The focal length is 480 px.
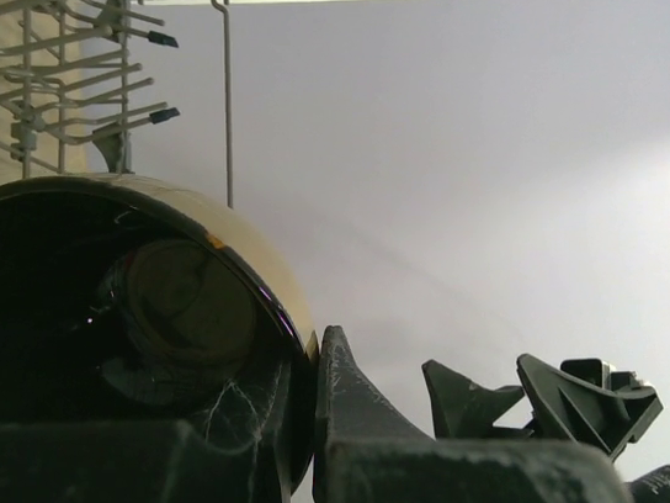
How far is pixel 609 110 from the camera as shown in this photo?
67.7 centimetres

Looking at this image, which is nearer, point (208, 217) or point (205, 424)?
point (205, 424)

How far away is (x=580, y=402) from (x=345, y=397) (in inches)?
11.36

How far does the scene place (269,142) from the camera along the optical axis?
582 mm

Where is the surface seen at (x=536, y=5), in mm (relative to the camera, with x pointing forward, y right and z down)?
(691, 294, -358)

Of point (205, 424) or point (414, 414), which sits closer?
point (205, 424)

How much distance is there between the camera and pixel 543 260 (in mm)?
611

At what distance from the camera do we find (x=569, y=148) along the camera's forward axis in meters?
0.655

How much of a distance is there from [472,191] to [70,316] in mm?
540

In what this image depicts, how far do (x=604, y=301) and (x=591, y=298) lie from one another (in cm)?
1.8

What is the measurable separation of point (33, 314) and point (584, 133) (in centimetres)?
70.4

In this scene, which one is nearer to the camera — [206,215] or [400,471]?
[400,471]

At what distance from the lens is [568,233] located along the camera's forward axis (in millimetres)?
626

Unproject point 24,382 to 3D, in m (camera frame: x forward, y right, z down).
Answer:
(0.146, -0.096, 0.040)

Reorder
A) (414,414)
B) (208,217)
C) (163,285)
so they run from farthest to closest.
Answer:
(414,414)
(163,285)
(208,217)

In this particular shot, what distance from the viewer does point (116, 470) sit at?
0.103 ft

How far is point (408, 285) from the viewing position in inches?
22.84

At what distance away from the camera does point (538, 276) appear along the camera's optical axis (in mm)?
605

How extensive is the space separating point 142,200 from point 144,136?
510 mm

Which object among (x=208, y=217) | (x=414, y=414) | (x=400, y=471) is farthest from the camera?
(x=414, y=414)

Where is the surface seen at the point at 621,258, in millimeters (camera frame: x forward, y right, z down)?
(632, 383, 9)

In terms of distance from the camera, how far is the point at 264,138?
22.91 inches

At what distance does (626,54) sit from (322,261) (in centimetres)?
55.7
